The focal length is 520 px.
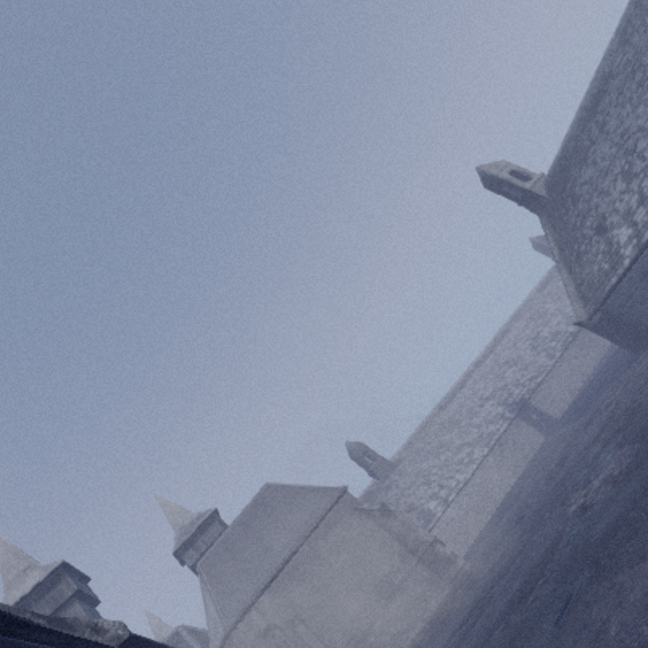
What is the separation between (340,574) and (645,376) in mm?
17225

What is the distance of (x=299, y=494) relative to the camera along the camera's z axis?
31.2 metres

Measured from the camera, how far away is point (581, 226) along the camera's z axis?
29.3 meters

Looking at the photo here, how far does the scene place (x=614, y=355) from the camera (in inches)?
1584

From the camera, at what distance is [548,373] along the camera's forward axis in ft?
159

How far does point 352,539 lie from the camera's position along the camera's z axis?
2843cm

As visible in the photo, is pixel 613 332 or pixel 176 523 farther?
pixel 176 523

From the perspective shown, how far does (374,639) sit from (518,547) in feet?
32.8

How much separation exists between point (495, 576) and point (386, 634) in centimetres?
836

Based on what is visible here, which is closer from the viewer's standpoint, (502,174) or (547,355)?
(502,174)

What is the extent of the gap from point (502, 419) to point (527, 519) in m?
23.0

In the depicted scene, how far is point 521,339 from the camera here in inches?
2182

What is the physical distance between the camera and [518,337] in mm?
56083

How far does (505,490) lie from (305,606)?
21.2 m

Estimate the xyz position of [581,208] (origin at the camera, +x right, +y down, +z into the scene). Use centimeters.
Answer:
(1305, -585, 2930)

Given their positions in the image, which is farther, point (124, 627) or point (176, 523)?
point (176, 523)

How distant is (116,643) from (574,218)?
2896 centimetres

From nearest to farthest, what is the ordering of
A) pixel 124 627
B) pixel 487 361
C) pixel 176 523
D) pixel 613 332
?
pixel 124 627
pixel 613 332
pixel 176 523
pixel 487 361

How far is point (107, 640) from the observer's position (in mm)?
11683

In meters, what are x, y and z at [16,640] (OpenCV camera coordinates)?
(-5.64, 5.83, 8.49)

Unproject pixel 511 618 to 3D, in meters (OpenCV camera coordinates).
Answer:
(5.00, 8.07, 14.45)

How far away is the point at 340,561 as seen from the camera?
91.5ft

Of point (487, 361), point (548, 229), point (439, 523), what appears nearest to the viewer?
point (548, 229)
